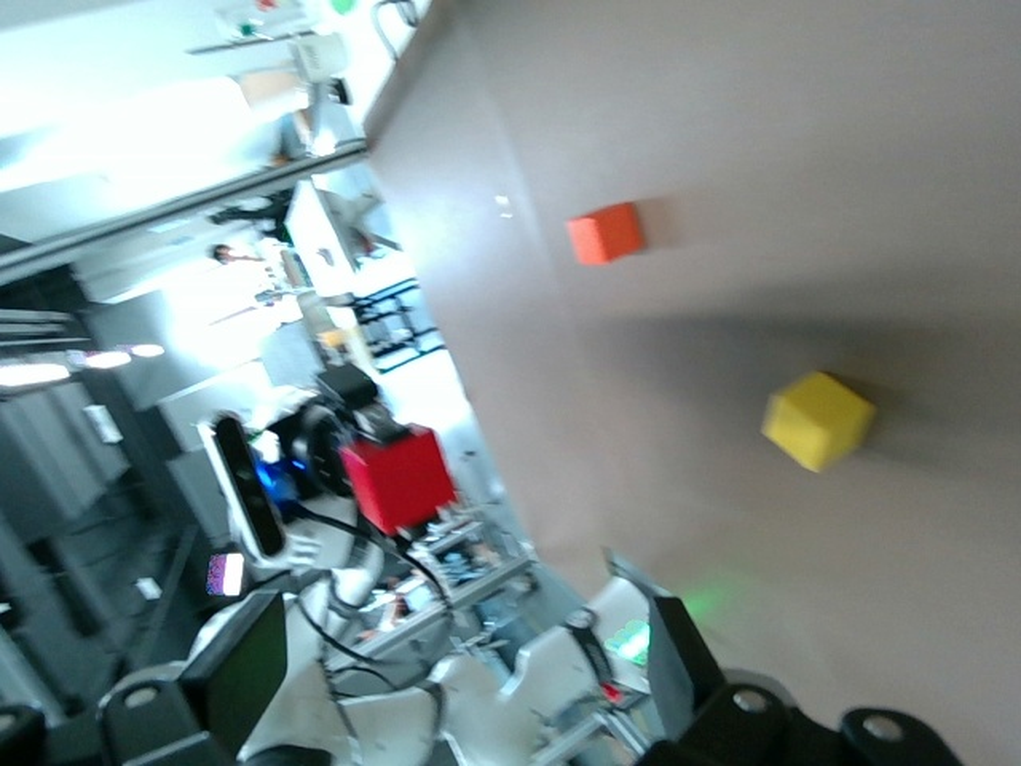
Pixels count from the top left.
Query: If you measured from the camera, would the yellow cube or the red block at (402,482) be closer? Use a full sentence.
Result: In the depth comparison of the yellow cube and the red block at (402,482), the closer one is the red block.
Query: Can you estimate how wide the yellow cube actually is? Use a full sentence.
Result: The real-world width of the yellow cube is close to 7.7 cm.
